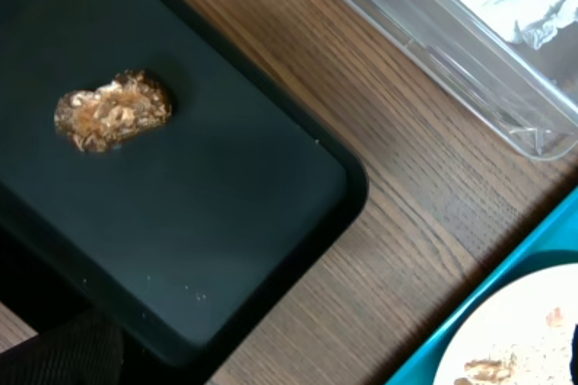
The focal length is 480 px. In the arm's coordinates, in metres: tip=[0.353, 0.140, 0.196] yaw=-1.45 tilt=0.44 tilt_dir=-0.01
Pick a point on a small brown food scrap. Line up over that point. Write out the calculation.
Small brown food scrap: pixel (105, 115)
Spot straight below the gripper: (326, 214)
Offset right in the image: about -0.126 m
Offset up in the image: about 0.058 m
Image right, in the arm's axes = (cos(yaw), sin(yaw)) = (cos(-1.45), sin(-1.45)) = (0.121, -0.993)
Image up, in the arm's axes = (-sin(yaw), cos(yaw)) = (0.993, 0.121)
Move = offset right * image right + offset up * image up = -0.126 * (0.121, -0.993) + 0.058 * (0.993, 0.121) = (0.042, 0.132) m
New position = tip + move = (0.353, 0.140) + (0.042, 0.132) = (0.395, 0.272) m
Length of the move = sqrt(0.042^2 + 0.132^2) = 0.139 m
Lined up to begin with (within 0.02 m)? 0.139 >= 0.02, so no
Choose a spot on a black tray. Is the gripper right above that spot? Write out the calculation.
Black tray: pixel (167, 231)
Spot straight below the gripper: (326, 214)
Offset right in the image: about -0.099 m
Offset up in the image: about -0.011 m
Image right, in the arm's axes = (cos(yaw), sin(yaw)) = (cos(-1.45), sin(-1.45)) = (0.121, -0.993)
Image up, in the arm's axes = (-sin(yaw), cos(yaw)) = (0.993, 0.121)
Move = offset right * image right + offset up * image up = -0.099 * (0.121, -0.993) + (-0.011) * (0.993, 0.121) = (-0.023, 0.097) m
New position = tip + move = (0.353, 0.140) + (-0.023, 0.097) = (0.330, 0.237) m
Length of the move = sqrt((-0.023)^2 + 0.097^2) = 0.100 m
Lined up (within 0.02 m)? 0.100 >= 0.02, so no
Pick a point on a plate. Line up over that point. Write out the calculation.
Plate: pixel (514, 334)
Spot straight below the gripper: (326, 214)
Offset right in the image: about 0.118 m
Offset up in the image: about -0.075 m
Image right, in the arm's axes = (cos(yaw), sin(yaw)) = (cos(-1.45), sin(-1.45)) = (0.121, -0.993)
Image up, in the arm's axes = (-sin(yaw), cos(yaw)) = (0.993, 0.121)
Move = offset right * image right + offset up * image up = 0.118 * (0.121, -0.993) + (-0.075) * (0.993, 0.121) = (-0.060, -0.126) m
New position = tip + move = (0.353, 0.140) + (-0.060, -0.126) = (0.293, 0.014) m
Length of the move = sqrt((-0.060)^2 + (-0.126)^2) = 0.140 m
Lined up to begin with (within 0.02 m)? 0.140 >= 0.02, so no
